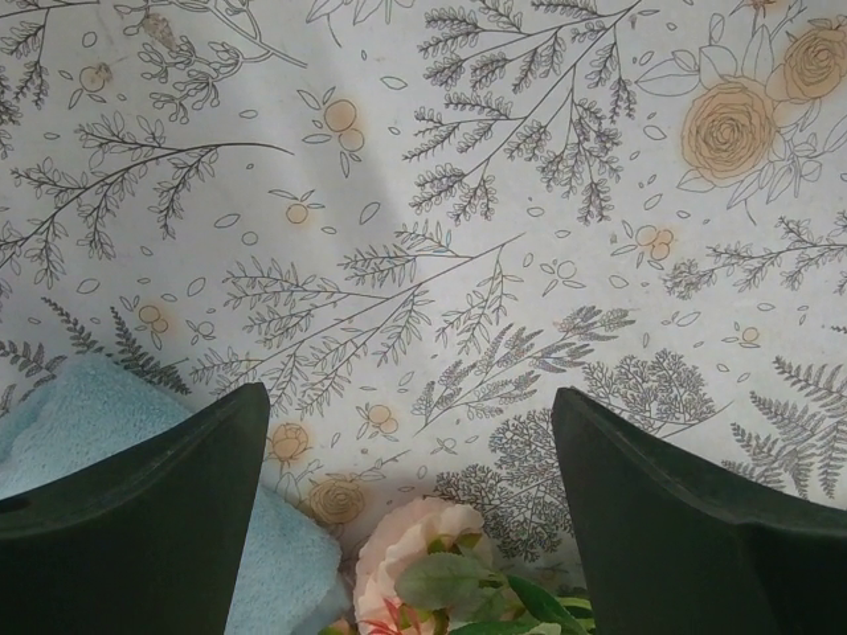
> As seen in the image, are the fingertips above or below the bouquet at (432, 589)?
above
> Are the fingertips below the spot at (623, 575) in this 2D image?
no
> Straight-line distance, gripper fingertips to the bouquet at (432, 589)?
0.126 m
